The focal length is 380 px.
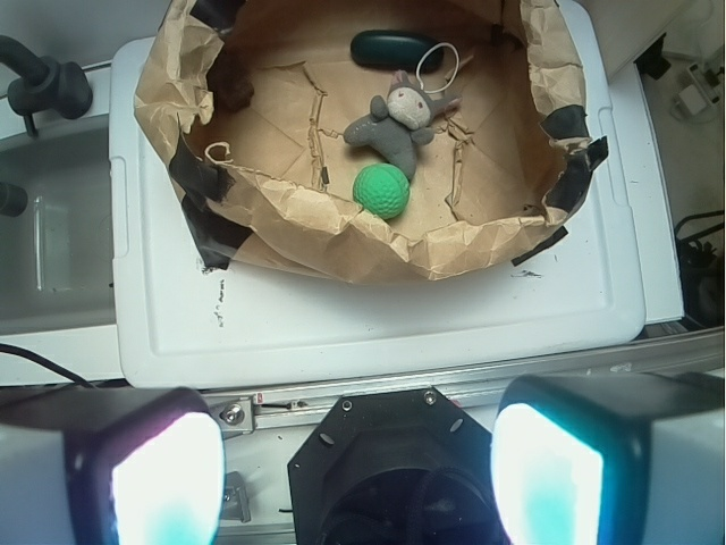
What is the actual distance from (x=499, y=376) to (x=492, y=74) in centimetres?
23.7

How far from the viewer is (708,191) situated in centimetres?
28.8

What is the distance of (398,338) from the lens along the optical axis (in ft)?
0.913

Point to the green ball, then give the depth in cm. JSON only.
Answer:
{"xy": [380, 191], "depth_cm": 25.6}

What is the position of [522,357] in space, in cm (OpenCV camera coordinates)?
(13.4, 6.0, 27.8)

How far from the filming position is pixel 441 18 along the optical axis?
0.280 meters

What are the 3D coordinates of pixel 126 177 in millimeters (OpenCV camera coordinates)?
(-175, -80, 292)

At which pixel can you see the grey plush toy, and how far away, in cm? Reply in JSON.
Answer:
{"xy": [396, 123], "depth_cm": 26.5}

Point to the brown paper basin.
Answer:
(296, 223)

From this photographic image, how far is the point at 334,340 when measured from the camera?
27.9 centimetres

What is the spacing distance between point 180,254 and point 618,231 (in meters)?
0.344

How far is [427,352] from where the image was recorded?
0.277 meters

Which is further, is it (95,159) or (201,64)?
(95,159)

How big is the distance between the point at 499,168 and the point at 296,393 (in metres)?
0.232

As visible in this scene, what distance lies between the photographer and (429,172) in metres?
0.287

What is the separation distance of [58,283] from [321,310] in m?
0.225

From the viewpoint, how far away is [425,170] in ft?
0.942

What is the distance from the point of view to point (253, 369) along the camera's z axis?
0.277m

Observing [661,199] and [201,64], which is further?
[661,199]
